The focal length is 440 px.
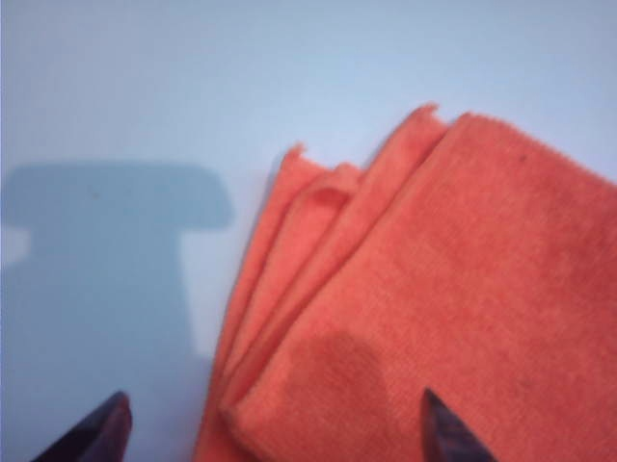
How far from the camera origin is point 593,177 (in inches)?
6.53

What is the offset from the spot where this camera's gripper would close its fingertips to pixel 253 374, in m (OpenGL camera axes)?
(-0.011, -0.008, -0.044)

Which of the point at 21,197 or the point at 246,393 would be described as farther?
the point at 21,197

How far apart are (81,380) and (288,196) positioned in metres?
0.100

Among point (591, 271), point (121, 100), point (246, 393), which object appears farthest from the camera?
point (121, 100)

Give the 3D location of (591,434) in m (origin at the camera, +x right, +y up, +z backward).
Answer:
(0.092, -0.068, -0.146)

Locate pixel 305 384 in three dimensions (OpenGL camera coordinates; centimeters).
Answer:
(-0.4, -4.8, -13.8)

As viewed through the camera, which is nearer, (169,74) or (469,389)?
(469,389)

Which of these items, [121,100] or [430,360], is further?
[121,100]

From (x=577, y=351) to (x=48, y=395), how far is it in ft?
0.611

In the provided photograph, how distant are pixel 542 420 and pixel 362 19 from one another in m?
0.173

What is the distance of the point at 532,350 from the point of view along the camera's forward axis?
151 mm

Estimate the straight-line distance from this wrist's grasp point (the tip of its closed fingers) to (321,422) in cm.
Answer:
4.7

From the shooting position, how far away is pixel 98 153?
0.176 meters

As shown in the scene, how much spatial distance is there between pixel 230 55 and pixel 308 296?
110mm

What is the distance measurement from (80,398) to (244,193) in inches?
3.73

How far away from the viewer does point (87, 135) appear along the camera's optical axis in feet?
0.581

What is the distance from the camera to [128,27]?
0.188 metres

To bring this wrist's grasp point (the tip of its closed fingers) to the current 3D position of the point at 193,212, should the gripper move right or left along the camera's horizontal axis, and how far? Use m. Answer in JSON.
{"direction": "left", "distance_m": 0.039}

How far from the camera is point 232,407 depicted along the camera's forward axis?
0.133 metres

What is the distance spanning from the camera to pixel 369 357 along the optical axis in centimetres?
14.6

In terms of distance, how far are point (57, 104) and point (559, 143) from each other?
0.209 metres

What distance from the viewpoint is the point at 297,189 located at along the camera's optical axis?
162 millimetres

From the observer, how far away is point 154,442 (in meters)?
0.155

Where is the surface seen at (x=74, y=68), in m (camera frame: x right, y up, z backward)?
(-0.101, 0.068, -0.183)

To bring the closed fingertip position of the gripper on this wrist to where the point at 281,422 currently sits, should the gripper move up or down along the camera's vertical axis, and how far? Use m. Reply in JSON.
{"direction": "down", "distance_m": 0.020}

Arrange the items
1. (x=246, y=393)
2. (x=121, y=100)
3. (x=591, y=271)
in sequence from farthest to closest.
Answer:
(x=121, y=100), (x=591, y=271), (x=246, y=393)
